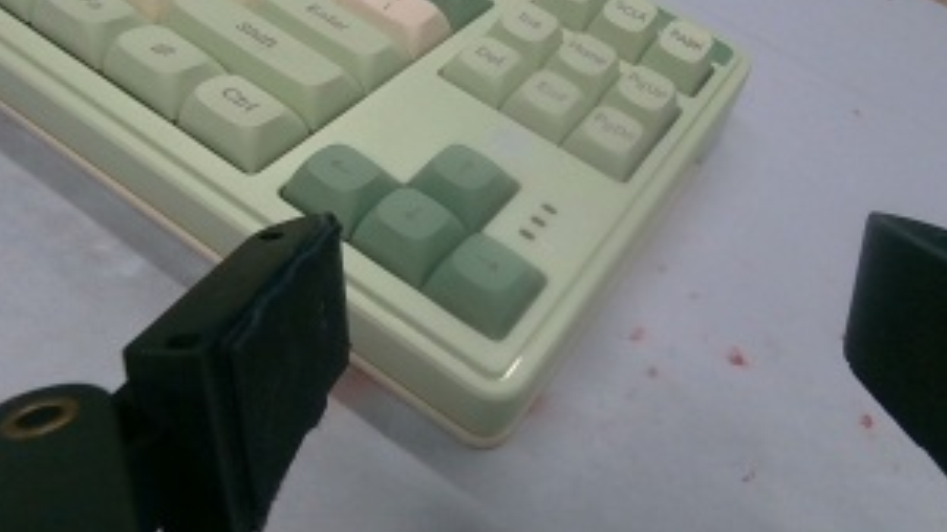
Which way should the keyboard at pixel (281, 33) slide to reach the nearer side edge of the photo, left or right?
Left.
To drag the Ctrl key at pixel (237, 118) toward the middle of the image, which side of it do you hold, right or left?
Right.
